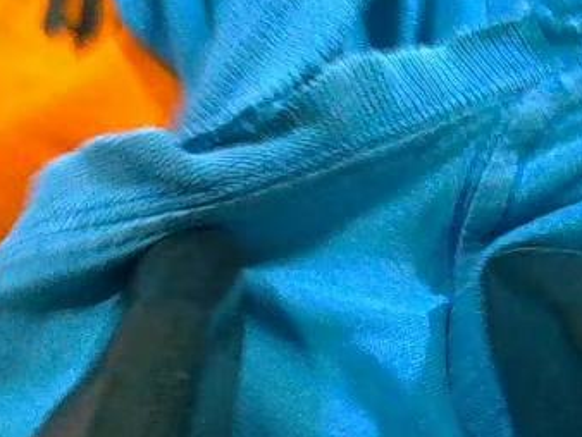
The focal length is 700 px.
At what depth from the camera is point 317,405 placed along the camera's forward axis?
103 mm

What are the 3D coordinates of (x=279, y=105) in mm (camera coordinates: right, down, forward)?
(-1, -16, 99)

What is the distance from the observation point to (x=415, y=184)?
0.104 metres

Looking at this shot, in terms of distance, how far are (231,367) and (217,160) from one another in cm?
2.8

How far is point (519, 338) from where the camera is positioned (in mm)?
89

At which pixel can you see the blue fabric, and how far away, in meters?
(453, 24), 0.110 meters

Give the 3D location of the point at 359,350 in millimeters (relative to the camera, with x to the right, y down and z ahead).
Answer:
(10, 20, 103)

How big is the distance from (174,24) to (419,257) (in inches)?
2.16

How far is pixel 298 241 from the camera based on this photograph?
105mm

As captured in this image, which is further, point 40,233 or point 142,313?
point 40,233

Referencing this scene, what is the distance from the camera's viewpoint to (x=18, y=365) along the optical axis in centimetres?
10.0

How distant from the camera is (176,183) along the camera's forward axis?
98 millimetres

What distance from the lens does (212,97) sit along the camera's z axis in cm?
10.2

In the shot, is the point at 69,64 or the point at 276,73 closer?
the point at 276,73

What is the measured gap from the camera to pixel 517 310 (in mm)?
89

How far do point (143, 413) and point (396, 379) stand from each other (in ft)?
0.158

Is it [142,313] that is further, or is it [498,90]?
[498,90]

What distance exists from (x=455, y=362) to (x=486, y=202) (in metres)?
0.024
